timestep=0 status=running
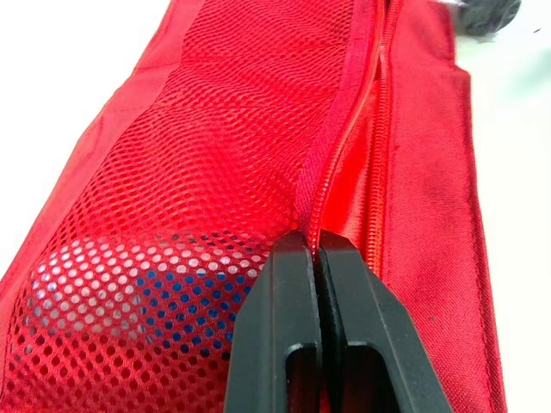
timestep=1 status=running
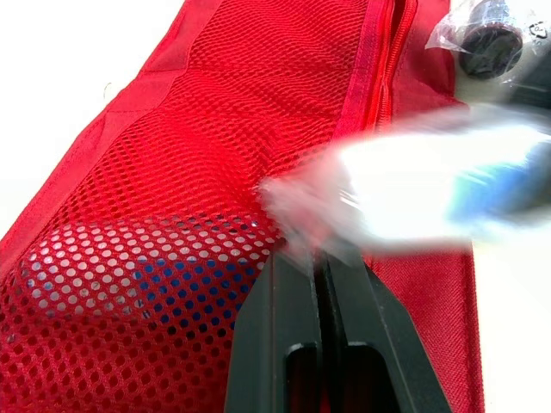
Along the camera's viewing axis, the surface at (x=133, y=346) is 8.3 centimetres out.
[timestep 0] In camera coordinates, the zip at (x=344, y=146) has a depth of 11.5 centimetres.
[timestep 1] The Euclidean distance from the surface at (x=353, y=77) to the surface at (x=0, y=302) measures 14.7 centimetres.
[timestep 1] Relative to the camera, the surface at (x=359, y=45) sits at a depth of 16.1 centimetres.
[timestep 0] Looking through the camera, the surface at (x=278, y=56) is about 15.3 centimetres away.
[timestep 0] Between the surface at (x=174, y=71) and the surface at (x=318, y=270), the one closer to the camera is the surface at (x=318, y=270).
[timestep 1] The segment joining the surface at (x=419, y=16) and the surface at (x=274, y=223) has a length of 15.6 centimetres.
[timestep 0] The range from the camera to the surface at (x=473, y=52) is 17.8 centimetres.
